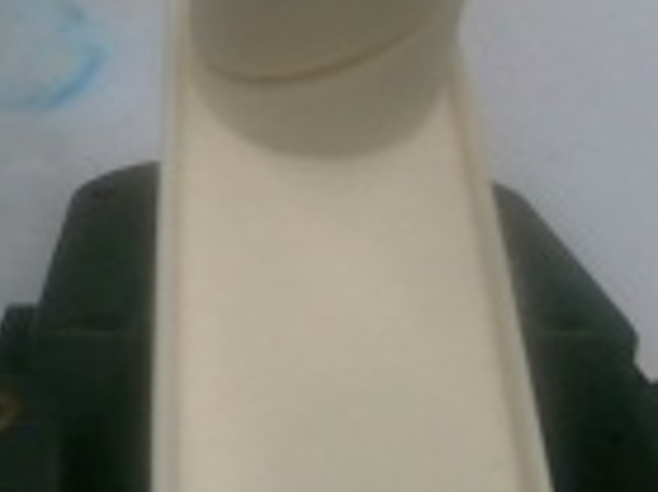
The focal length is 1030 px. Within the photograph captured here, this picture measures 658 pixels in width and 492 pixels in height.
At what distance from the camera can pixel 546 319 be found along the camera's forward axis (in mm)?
89

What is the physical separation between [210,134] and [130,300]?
0.68 inches

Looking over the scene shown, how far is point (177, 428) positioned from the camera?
0.250 feet

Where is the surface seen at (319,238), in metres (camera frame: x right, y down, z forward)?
(-0.001, -0.001, 0.088)

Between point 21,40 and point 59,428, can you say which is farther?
point 21,40

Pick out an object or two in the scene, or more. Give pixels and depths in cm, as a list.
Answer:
- brush (343, 437): 7.7 cm

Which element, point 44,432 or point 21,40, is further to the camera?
point 21,40

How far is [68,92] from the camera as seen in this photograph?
23.4cm

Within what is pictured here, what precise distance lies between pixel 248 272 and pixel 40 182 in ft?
0.47

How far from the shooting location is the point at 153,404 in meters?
0.08

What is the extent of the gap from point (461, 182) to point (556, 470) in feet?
0.09

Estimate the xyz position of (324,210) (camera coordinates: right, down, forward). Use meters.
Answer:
(-0.001, -0.003, 0.089)

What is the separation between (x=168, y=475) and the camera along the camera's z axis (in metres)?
0.07

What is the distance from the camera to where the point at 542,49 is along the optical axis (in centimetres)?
27.0

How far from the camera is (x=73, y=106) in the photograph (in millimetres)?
231

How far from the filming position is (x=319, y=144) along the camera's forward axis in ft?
0.30

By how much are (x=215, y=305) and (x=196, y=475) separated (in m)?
0.01
